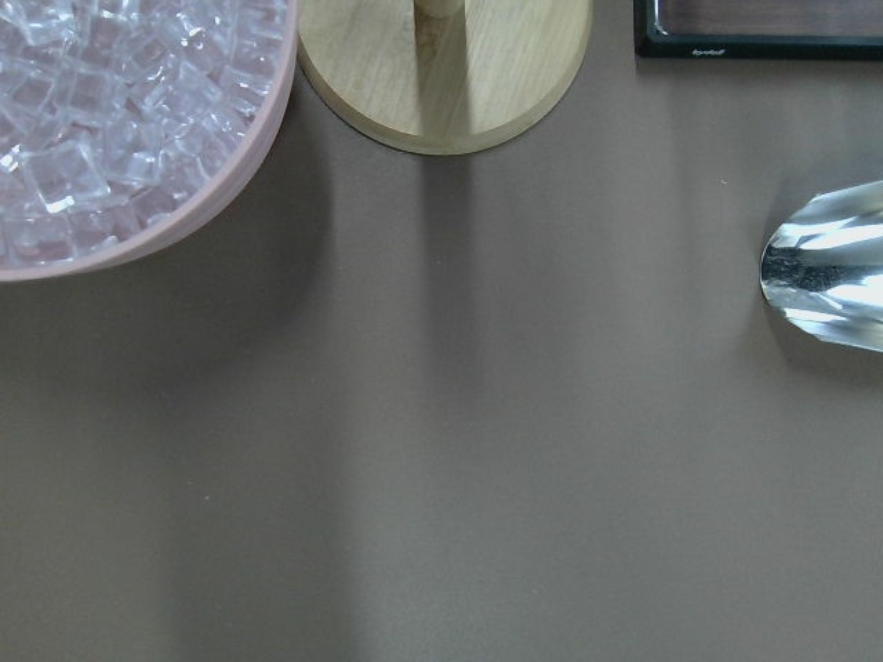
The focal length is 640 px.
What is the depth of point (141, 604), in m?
0.304
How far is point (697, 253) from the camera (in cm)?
32.3
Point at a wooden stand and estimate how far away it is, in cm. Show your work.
Position in the image: (433, 76)
Endpoints: (308, 77), (574, 77)
Apparent size = 574 − 308 = 266 px
Actual size ≈ 13.2 cm
Depth = focal length × actual size / apparent size = 640 × 13.2 / 266 = 31.8 cm
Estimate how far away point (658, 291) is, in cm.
32.2
